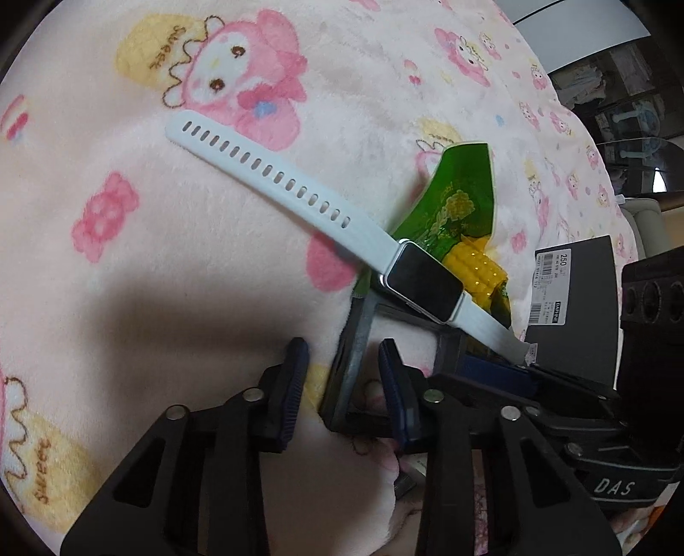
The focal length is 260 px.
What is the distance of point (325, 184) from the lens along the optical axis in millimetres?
107

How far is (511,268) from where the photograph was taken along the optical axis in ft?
0.622

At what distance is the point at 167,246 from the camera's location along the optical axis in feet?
0.239

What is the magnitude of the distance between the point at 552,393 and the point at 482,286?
0.283 feet

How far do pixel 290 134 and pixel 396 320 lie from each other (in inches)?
3.94

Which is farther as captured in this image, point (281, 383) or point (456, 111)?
point (456, 111)

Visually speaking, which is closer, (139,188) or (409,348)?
(139,188)

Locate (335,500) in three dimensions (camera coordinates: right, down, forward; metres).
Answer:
(-0.002, 0.097, 0.085)

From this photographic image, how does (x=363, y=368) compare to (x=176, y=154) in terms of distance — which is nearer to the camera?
(x=176, y=154)

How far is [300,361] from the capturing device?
92mm

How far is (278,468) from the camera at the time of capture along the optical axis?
0.266 feet

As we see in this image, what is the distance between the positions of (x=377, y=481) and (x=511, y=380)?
0.301 ft

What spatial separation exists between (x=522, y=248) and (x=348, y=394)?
0.701 feet

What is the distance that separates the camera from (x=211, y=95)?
0.266 ft

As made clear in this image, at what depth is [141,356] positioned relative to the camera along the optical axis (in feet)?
0.217

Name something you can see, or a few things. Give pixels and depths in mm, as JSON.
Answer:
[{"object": "white watch", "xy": [421, 280], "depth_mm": 110}, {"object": "pink blanket", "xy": [179, 239], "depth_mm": 75}, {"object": "green snack packet", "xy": [457, 210], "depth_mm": 146}]

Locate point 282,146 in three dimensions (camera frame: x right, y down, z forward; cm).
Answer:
(-2.4, -5.5, 9.8)

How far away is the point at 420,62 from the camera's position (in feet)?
0.521
